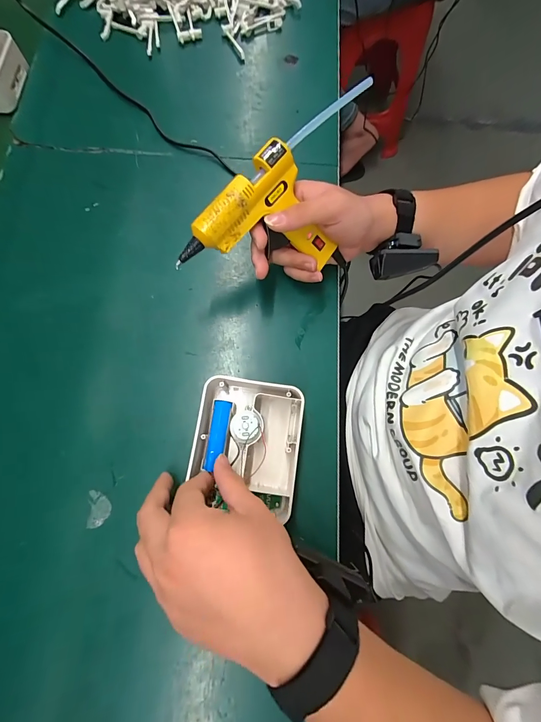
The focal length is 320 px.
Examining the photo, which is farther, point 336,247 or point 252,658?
point 336,247

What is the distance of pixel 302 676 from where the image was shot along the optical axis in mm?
187

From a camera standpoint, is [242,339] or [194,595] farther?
[242,339]

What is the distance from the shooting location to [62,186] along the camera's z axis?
0.411m

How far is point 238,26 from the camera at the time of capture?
19.31 inches

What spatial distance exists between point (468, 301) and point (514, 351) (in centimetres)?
8.0

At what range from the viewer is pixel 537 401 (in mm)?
239

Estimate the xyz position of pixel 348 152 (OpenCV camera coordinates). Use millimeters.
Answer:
(295, -788, 1227)

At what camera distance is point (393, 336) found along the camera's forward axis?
1.484 ft

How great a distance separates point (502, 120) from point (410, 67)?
647 mm

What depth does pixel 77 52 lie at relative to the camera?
464mm

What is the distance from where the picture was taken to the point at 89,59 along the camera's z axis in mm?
466

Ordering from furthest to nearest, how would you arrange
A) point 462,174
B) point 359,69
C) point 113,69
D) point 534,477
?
1. point 462,174
2. point 359,69
3. point 113,69
4. point 534,477

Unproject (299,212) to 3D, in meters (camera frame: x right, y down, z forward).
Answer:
(0.028, -0.140, 0.307)

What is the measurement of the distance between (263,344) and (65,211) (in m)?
0.301

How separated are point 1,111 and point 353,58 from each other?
103.5 centimetres

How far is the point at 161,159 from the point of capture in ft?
1.425

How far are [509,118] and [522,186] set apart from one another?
1.569 metres

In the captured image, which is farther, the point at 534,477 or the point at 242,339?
the point at 242,339

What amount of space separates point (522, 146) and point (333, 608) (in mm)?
2033

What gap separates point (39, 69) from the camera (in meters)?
0.469

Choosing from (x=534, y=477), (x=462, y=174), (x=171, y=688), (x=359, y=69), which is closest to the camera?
(x=534, y=477)

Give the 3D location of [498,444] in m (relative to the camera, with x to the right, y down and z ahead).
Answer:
(0.184, 0.067, 0.262)
